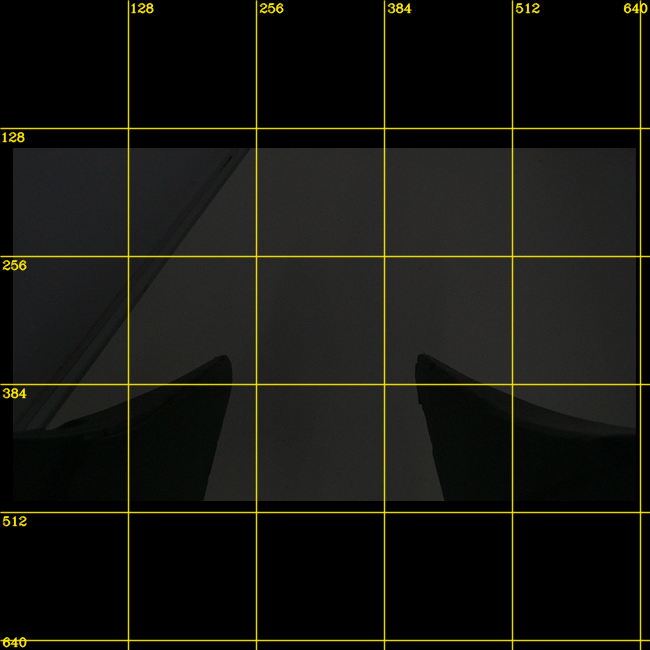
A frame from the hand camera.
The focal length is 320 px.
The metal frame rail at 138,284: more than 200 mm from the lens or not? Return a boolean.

True

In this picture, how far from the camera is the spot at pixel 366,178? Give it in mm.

382 mm.

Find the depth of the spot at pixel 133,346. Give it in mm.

268 mm.

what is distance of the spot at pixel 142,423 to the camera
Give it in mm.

74 mm.

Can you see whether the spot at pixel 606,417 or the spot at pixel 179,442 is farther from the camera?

The spot at pixel 606,417.

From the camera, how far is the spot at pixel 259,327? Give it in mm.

271 mm.

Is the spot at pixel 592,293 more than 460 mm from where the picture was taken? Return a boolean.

False

